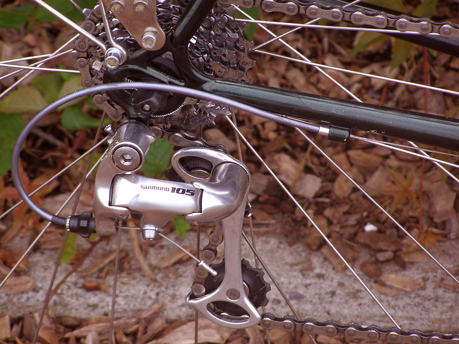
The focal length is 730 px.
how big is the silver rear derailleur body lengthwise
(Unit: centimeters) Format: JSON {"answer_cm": 13.6}
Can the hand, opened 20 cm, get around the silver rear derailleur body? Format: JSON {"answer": true}
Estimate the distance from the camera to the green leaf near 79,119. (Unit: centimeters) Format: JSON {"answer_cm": 59.3}
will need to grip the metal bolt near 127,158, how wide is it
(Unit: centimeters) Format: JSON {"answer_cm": 1.6}
